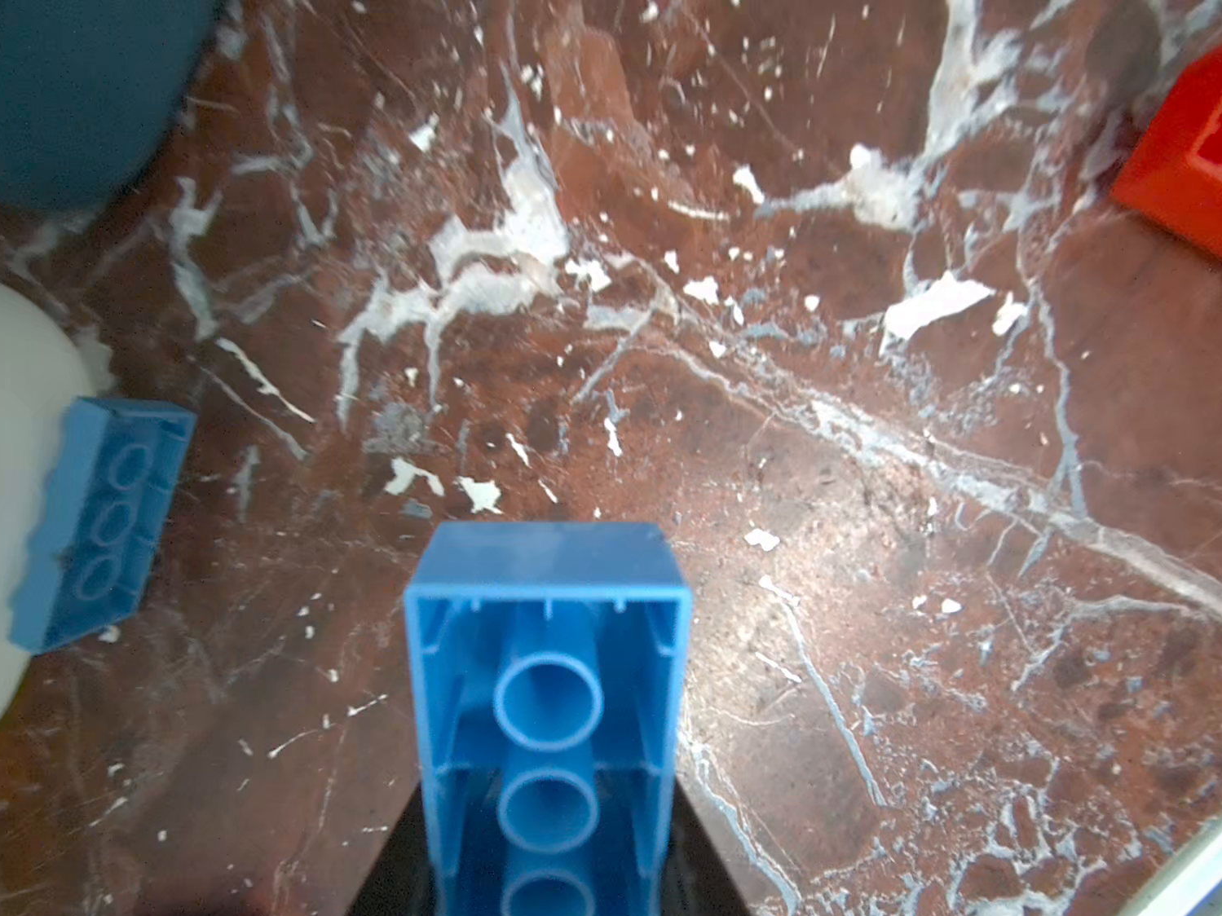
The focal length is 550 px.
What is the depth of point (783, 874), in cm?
16.7
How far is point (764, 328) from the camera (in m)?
0.151
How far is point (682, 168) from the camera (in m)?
0.149
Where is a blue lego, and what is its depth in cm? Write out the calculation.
Pixel: (125, 439)
Edge pixels: (63, 644), (135, 401)
Size in the image = √((135 − 63)² + (644 − 401)²) = 253 px
True size ≈ 6.6 cm
Depth = focal length × true size / size in the image = 550 × 6.6 / 253 = 14.3 cm
